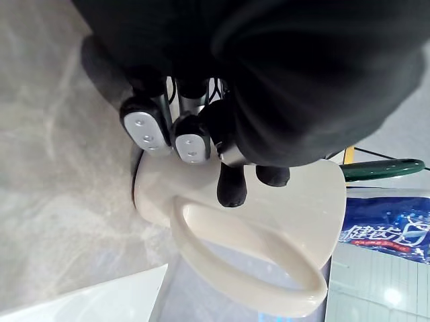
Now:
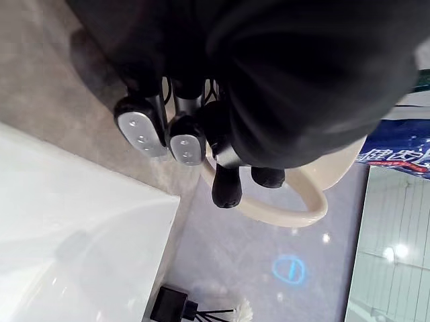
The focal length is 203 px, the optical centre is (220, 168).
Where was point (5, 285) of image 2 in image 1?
out of view
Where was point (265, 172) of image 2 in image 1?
on the gripper
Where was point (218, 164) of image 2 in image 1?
on the gripper
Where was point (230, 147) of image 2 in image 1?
on the gripper
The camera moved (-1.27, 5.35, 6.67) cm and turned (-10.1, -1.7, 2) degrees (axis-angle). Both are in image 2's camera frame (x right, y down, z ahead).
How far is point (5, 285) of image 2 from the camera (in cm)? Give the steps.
Match in image 1: out of view, so can't triangulate
Estimated depth ≈ 17.3 cm
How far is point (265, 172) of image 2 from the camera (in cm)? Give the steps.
Match in image 1: it moves with the camera, so can't triangulate
Estimated depth ≈ 10.8 cm
